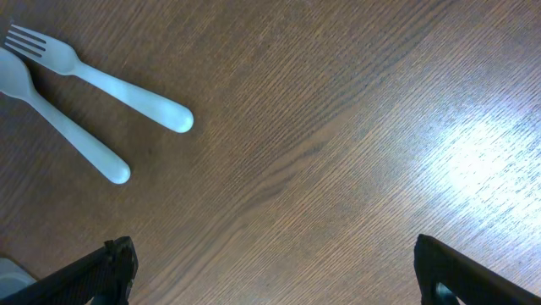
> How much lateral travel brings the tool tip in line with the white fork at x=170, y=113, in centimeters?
8.1 to the left
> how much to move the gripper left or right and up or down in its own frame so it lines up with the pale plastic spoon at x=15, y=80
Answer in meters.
0.214 to the left, 0.030 up
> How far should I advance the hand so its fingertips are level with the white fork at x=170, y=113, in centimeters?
14.5
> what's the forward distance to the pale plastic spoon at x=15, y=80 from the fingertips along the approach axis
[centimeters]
15.9
